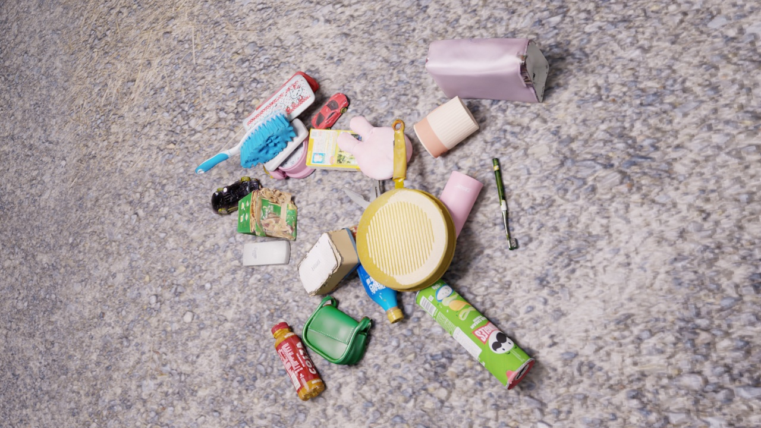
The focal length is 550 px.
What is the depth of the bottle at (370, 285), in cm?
112.6
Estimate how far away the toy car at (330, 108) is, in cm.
129.1
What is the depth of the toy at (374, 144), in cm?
117.5
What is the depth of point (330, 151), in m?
1.211
